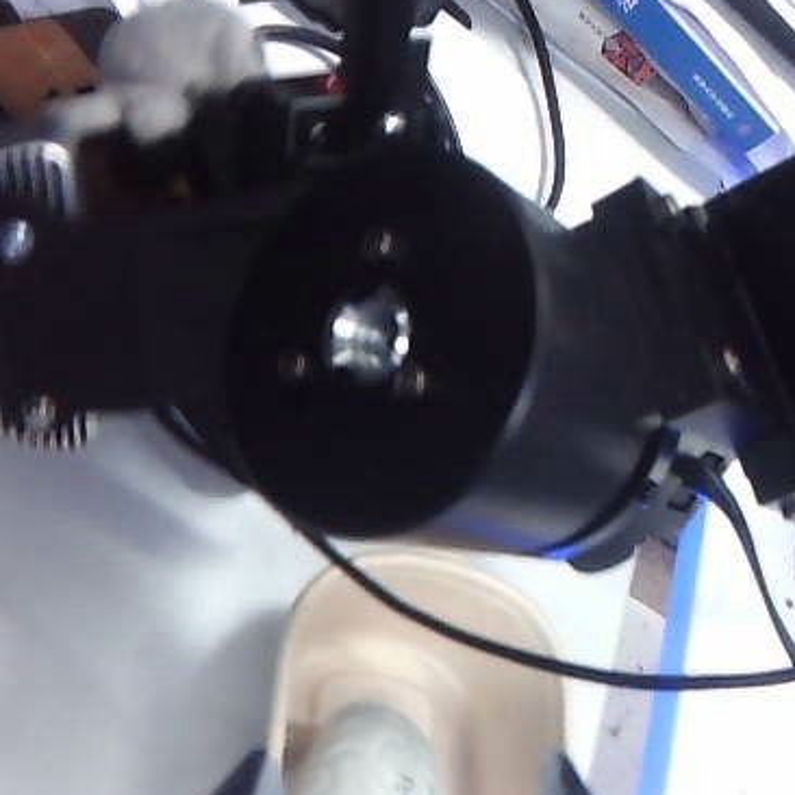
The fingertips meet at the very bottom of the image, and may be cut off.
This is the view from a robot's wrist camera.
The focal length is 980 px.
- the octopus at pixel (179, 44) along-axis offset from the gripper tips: 26.0 cm.
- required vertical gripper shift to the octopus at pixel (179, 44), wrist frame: 1.9 cm up.
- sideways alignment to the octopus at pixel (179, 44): 9.7 cm to the left.
